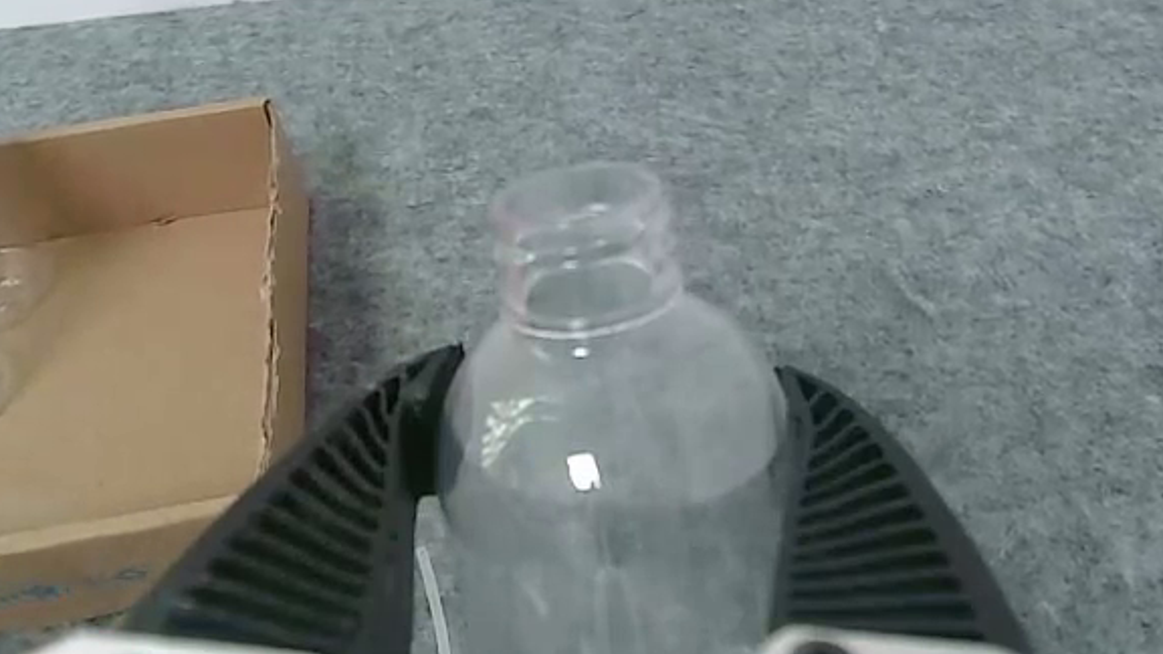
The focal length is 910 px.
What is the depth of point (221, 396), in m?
0.313
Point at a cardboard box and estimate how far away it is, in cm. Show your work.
Location: (160, 350)
Edge pixels: (114, 122), (114, 610)
Size in pixels = 610 - 122 = 488 px
Actual size ≈ 16.4 cm
Distance = focal length × actual size / size in pixels = 910 × 16.4 / 488 = 30.6 cm
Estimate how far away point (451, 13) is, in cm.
45.4
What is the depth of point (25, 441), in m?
0.303
